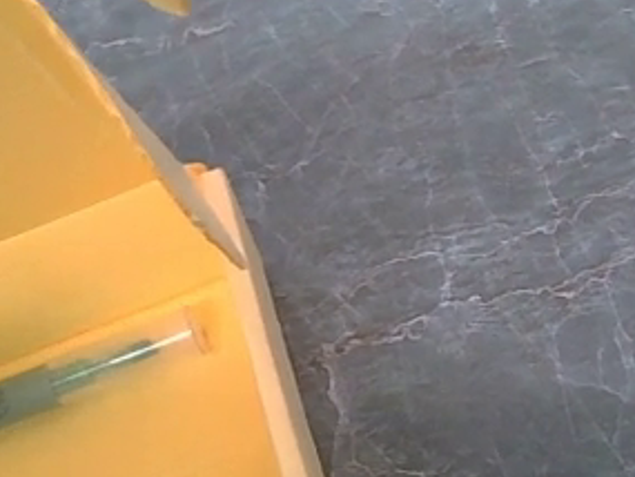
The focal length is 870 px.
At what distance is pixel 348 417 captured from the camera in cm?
20.7

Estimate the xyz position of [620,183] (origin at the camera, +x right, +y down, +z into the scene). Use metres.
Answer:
(0.079, -0.014, 0.224)

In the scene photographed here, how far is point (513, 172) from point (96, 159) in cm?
10.9

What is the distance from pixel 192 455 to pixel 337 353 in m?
0.043

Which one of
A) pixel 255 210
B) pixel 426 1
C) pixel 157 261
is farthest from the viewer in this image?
pixel 426 1

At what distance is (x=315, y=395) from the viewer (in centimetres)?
21.2

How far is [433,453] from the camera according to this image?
197mm

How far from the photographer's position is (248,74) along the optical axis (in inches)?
10.92

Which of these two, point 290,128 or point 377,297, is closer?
point 377,297

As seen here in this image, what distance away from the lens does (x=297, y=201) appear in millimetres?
246

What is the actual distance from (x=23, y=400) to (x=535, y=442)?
128mm

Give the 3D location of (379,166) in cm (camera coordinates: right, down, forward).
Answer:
(1.8, -2.0, 24.5)

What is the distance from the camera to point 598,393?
0.195 m

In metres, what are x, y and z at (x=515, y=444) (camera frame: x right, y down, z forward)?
(0.045, 0.047, 0.193)

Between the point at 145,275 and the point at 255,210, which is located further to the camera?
the point at 255,210

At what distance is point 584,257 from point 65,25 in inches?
7.79

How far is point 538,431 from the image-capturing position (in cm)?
19.4

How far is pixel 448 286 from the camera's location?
0.219 m

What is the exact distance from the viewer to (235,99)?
0.273 m

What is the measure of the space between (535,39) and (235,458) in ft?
0.486

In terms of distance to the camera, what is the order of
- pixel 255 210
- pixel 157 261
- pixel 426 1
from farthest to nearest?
pixel 426 1
pixel 255 210
pixel 157 261

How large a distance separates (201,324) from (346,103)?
3.16 inches

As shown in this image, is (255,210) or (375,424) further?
(255,210)
